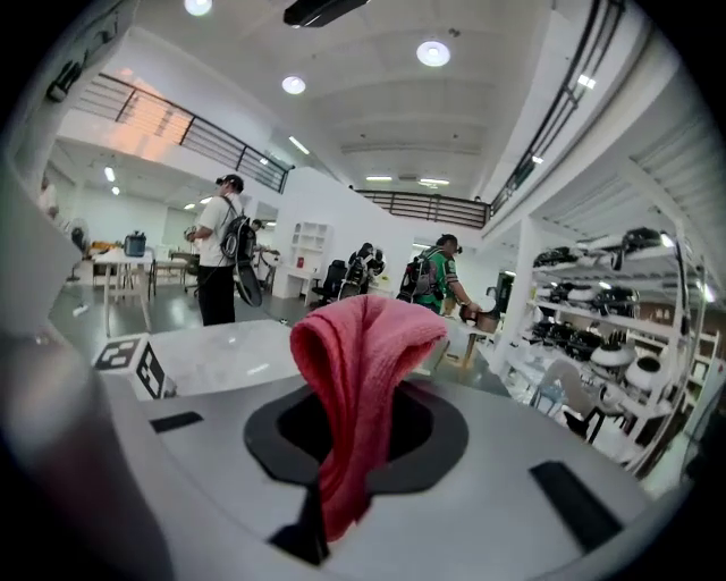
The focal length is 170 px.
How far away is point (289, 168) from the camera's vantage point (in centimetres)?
428.0

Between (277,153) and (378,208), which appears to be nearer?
(378,208)

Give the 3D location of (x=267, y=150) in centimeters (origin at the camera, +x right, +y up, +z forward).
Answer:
(-255.0, 360.8, 354.8)

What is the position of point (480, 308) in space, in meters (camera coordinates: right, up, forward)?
(1.256, -0.251, 1.598)

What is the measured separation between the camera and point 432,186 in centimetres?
533.1

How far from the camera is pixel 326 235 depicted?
374.3 centimetres

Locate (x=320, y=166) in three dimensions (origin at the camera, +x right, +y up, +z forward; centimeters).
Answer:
(-149.7, 426.4, 536.8)

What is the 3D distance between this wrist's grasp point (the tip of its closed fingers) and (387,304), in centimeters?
4.7

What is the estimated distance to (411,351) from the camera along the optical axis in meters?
0.083

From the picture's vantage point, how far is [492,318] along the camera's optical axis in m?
1.486

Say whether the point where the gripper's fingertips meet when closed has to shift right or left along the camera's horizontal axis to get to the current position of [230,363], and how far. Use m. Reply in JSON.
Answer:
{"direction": "left", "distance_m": 0.342}

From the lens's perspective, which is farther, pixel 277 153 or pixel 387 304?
pixel 277 153

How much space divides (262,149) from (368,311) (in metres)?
5.539

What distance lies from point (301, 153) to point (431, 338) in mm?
6557

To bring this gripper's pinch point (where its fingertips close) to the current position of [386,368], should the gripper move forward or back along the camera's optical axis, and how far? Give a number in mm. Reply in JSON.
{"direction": "back", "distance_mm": 37}

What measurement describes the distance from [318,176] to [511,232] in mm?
4427

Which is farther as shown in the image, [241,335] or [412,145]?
[412,145]

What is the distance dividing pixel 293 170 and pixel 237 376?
5.195m

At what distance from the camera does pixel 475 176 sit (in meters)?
4.547

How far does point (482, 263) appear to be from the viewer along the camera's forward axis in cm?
431.8

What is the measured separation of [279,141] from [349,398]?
239.35 inches

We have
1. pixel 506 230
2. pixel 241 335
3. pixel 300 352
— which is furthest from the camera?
pixel 506 230

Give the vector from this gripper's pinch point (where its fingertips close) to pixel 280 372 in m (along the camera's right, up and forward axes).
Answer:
(-0.211, -0.185, 0.299)

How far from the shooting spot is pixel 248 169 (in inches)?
129.42

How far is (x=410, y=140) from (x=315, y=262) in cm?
475.7

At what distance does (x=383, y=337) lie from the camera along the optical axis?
0.082 meters

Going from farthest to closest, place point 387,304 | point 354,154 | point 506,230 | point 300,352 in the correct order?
point 354,154
point 506,230
point 387,304
point 300,352
